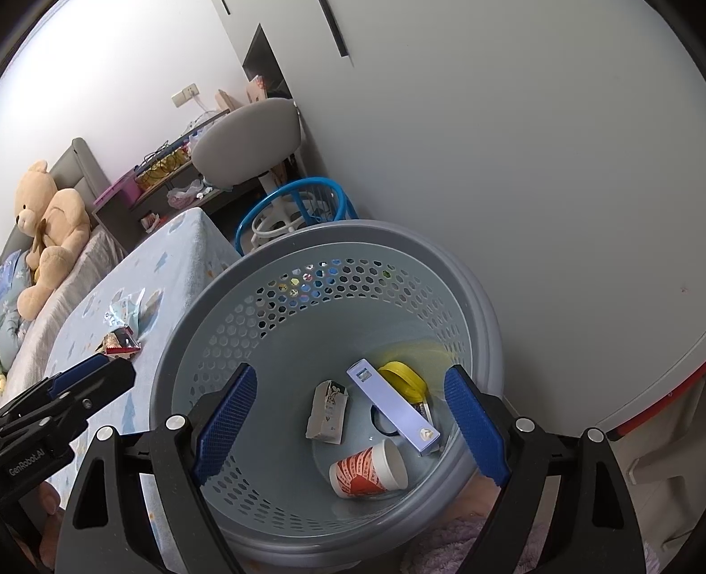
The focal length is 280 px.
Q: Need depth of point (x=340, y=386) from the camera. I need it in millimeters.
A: 378 millimeters
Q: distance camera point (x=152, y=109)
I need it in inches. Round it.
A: 44 inches
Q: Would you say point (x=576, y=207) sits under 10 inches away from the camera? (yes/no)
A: yes
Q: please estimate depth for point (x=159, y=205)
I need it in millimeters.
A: 1205 millimeters
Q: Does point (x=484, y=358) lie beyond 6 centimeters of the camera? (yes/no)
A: yes
